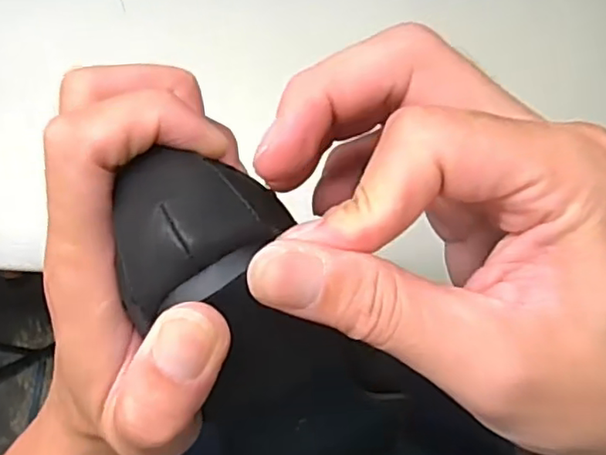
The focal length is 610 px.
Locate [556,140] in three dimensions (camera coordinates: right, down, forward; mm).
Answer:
(62, -22, 163)

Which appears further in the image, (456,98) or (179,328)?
(456,98)

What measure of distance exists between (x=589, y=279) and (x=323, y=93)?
0.087 metres

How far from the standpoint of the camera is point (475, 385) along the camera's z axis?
16.2 cm

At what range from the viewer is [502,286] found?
17.6 cm

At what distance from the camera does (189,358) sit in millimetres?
158

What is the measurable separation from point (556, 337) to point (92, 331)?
13.6 cm

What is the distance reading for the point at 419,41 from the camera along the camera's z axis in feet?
0.611

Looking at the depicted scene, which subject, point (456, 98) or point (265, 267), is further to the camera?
point (456, 98)

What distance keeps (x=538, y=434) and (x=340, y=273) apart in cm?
6.7

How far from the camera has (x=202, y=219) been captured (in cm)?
16.9

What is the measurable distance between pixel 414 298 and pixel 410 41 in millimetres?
76

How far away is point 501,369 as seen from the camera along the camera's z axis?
16.0 centimetres

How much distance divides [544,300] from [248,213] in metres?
0.083

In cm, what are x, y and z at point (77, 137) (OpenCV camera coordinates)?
(-6.5, -2.6, 16.9)

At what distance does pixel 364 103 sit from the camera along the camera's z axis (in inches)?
7.34

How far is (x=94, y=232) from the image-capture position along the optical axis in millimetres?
179

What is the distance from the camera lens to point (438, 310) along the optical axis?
0.547 feet

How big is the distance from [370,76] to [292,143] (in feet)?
0.097

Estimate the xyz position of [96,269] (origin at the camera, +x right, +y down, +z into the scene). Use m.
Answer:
(-0.065, 0.013, 0.183)
